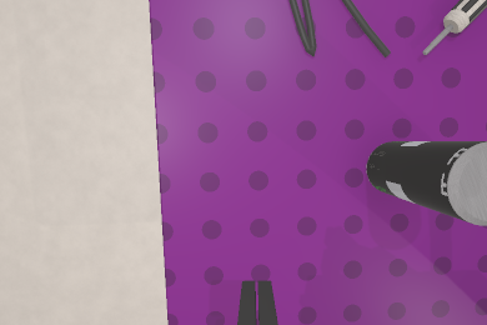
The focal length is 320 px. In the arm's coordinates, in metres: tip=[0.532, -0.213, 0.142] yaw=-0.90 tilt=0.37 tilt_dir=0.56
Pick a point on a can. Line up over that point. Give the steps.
Can: pixel (453, 178)
Where the gripper would land: (246, 208)
Offset right in the picture ≈ 0.123 m
Offset up in the picture ≈ 0.043 m
Picture right, in the arm's axes = (cos(yaw), sin(yaw)) = (cos(-0.90), sin(-0.90)) = (0.622, -0.783)
Picture up, in the arm's axes = (-sin(yaw), cos(yaw)) = (0.783, 0.622)
Move = offset right × picture right + offset up × picture up = 0.123 × (0.622, -0.783) + 0.043 × (0.783, 0.622) = (0.110, -0.070) m
Goal = tip + move = (0.532, -0.213) + (0.110, -0.070) = (0.642, -0.283) m
Distance to move = √(0.110² + (-0.070)²) = 0.130 m
Lined up before the move (within 0.02 m)? 0.130 ≥ 0.02, so no
